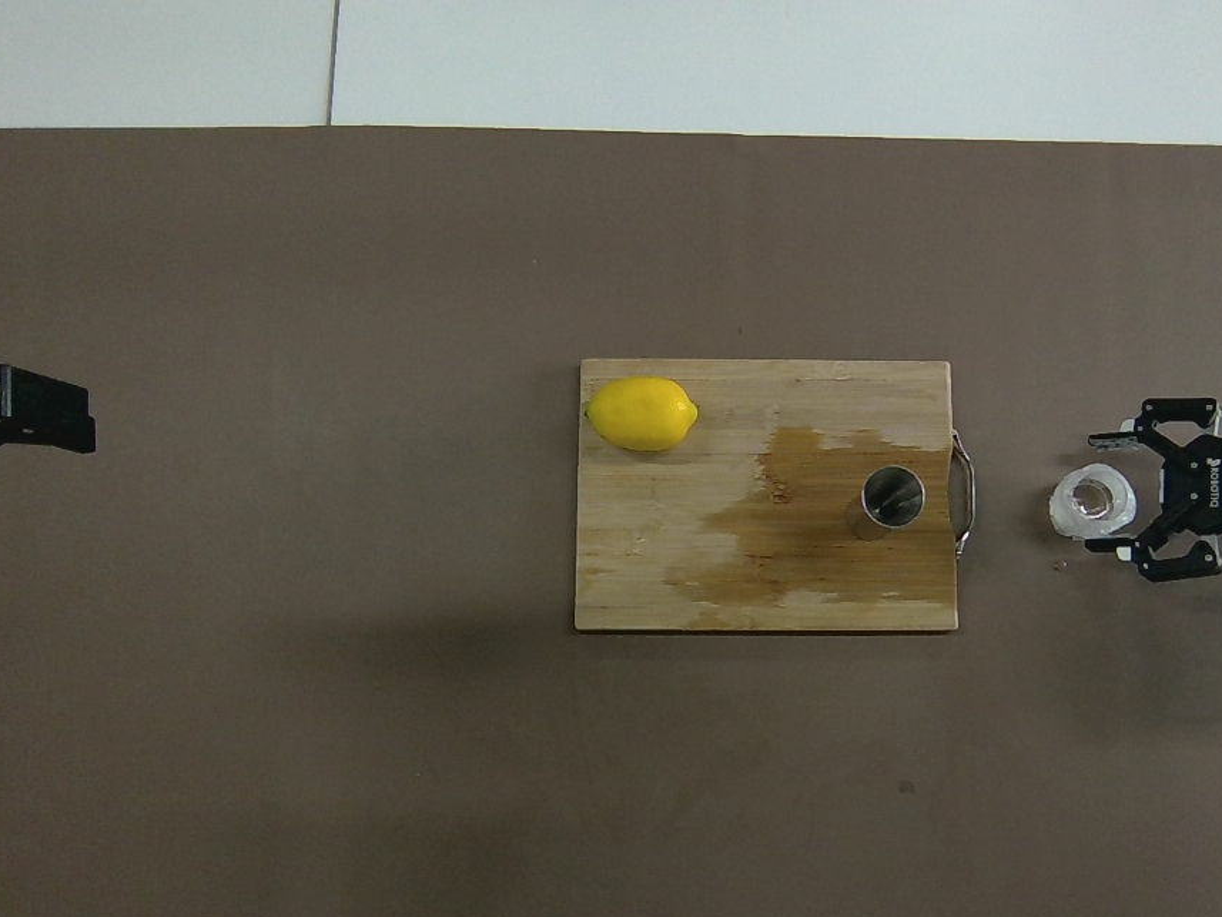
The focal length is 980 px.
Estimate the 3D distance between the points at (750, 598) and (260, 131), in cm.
64.3
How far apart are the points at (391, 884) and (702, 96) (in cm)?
76.9
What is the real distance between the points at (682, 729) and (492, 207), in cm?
51.7
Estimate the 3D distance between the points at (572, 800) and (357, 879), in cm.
19.0
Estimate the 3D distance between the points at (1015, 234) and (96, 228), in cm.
86.9
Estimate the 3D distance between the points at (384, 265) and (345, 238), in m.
0.05
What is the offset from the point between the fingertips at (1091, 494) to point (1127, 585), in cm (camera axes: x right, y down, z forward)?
4.2, 8.2, 2.9
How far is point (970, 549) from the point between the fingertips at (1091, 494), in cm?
11.4
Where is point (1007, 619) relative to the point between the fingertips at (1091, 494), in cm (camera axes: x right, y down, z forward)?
-6.9, 11.1, 1.6
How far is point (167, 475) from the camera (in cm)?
88.4
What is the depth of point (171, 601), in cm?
85.8
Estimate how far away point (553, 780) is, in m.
0.85
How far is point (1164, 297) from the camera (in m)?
0.91
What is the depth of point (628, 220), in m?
0.92
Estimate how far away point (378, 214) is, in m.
0.92
